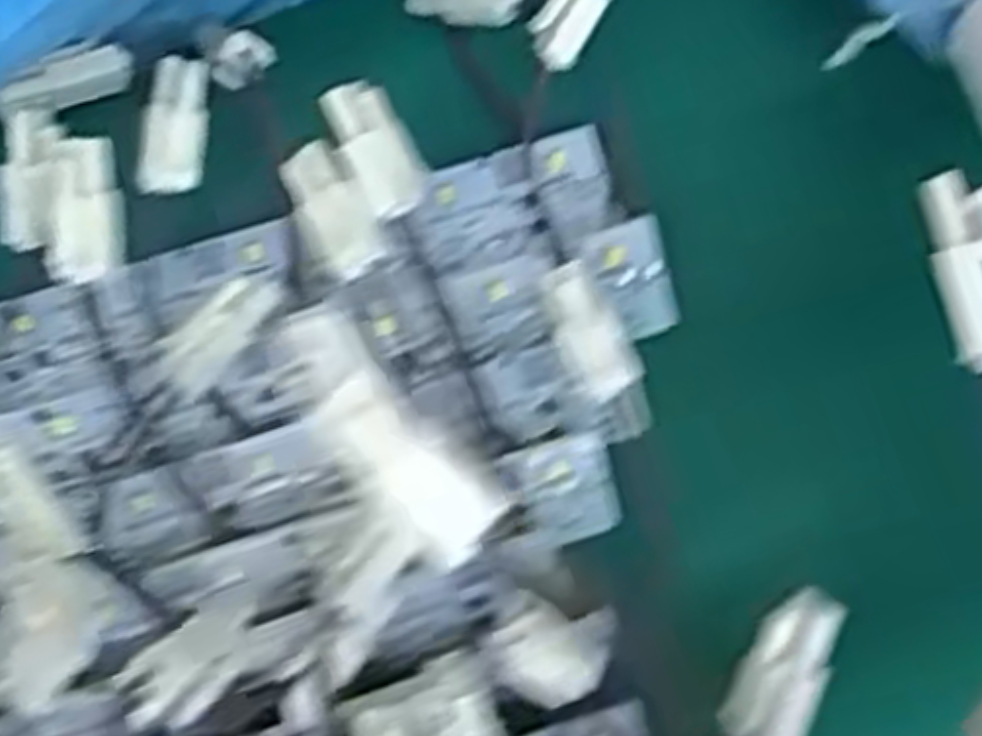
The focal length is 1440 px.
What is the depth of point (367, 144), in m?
0.260
